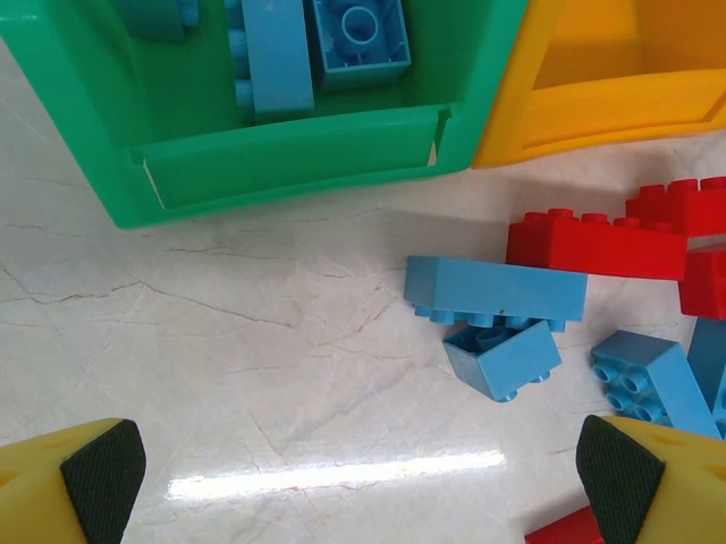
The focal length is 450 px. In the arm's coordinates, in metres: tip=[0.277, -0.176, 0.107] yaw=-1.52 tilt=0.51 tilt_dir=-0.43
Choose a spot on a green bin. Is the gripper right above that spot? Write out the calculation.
Green bin: pixel (285, 169)
Going straight down, the gripper lands at: (302, 359)
Gap right in the image: about -0.010 m
Gap up in the image: about 0.067 m
Image right, in the arm's axes = (cos(yaw), sin(yaw)) = (cos(-1.52), sin(-1.52)) = (0.051, -0.999)
Image up, in the arm's axes = (-sin(yaw), cos(yaw)) = (0.999, 0.051)
Move = gap right * image right + gap up * image up = -0.010 * (0.051, -0.999) + 0.067 * (0.999, 0.051) = (0.066, 0.013) m
Target = tip + move = (0.277, -0.176) + (0.066, 0.013) = (0.343, -0.163) m
Distance to move = sqrt(0.066^2 + 0.013^2) = 0.067 m
Lined up (within 0.02 m)? 0.067 >= 0.02, so no
